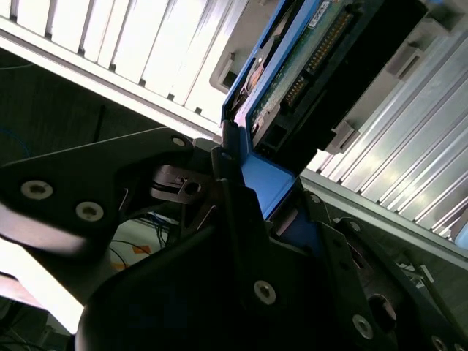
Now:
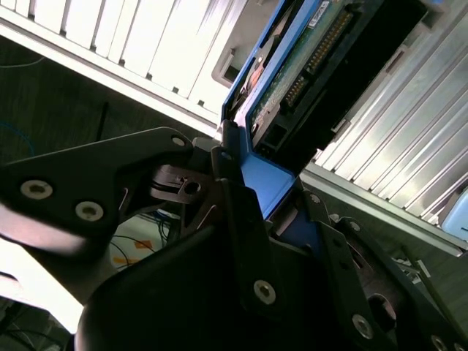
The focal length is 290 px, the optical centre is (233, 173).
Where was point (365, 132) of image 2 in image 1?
[375, 142]
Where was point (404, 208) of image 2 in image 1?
[414, 220]
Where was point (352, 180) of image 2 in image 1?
[359, 192]
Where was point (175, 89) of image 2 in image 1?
[170, 96]
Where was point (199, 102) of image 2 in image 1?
[197, 110]
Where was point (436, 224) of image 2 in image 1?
[448, 237]
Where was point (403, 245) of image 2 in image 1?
[406, 250]
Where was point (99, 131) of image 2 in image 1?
[96, 135]
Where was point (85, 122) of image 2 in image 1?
[82, 125]
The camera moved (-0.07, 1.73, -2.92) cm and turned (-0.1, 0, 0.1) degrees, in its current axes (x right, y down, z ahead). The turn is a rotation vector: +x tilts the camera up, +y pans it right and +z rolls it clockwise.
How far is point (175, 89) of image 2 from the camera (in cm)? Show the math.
In image 1: (170, 96)
Lens distortion: small
With the camera's turn undone = (170, 96) rotated by (0.1, 0, -0.1) degrees = (170, 96)
Parallax in y = 96 − 89 = 7 px, too small to triangulate
Depth ≈ 41.5 cm
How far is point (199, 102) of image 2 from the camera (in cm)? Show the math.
In image 1: (197, 110)
Lens distortion: small
With the camera's turn undone = (197, 110) rotated by (0.1, 0, -0.1) degrees = (197, 110)
Parallax in y = 110 − 102 = 8 px, too small to triangulate
Depth ≈ 42.4 cm
